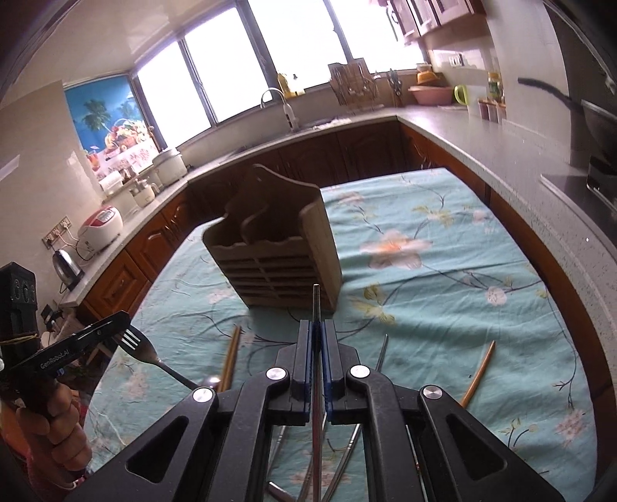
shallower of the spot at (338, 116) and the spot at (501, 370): spot at (501, 370)
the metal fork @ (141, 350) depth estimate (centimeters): 18.3
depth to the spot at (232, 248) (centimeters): 27.5
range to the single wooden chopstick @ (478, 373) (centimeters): 17.5
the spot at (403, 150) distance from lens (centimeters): 116.7
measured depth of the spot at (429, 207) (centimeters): 40.4
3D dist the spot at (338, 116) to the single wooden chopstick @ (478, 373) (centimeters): 170.1
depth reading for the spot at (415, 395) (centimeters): 7.0
